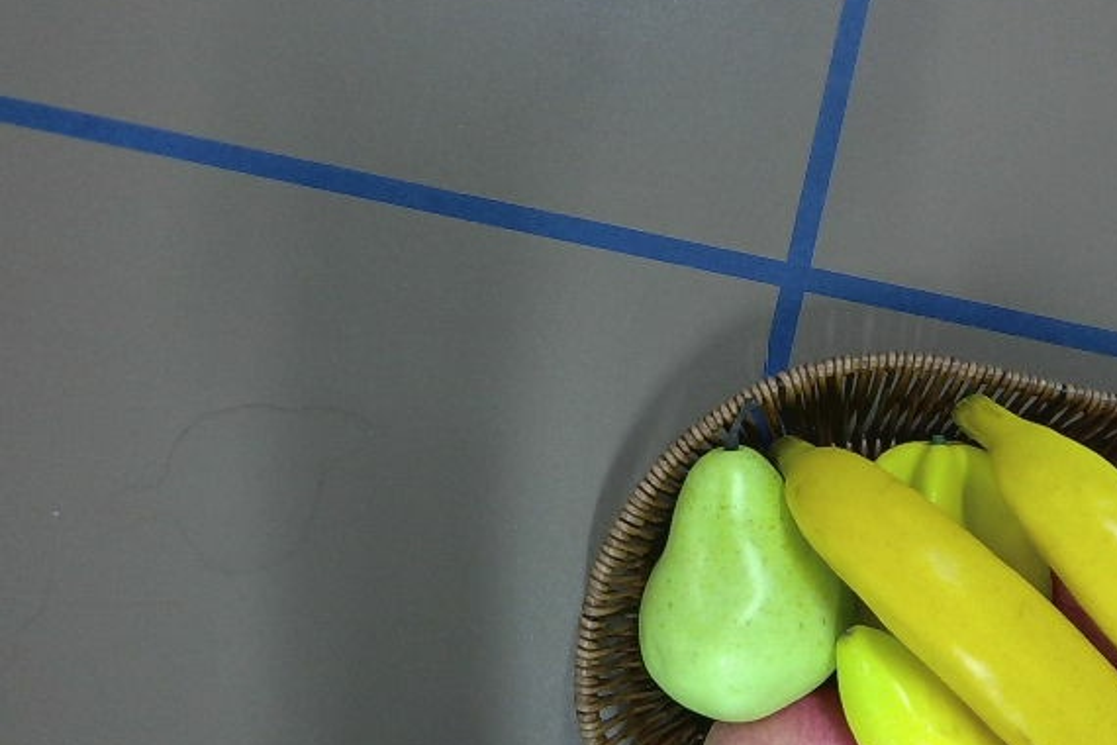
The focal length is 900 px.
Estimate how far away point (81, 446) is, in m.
0.36
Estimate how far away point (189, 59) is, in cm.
35.2
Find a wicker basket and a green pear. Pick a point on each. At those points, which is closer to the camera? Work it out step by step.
Wicker basket: at (865, 404), depth ≈ 33.8 cm
Green pear: at (747, 612), depth ≈ 29.1 cm
Depths: 29.1 < 33.8
Closer to the camera: green pear
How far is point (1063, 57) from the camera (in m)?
0.36
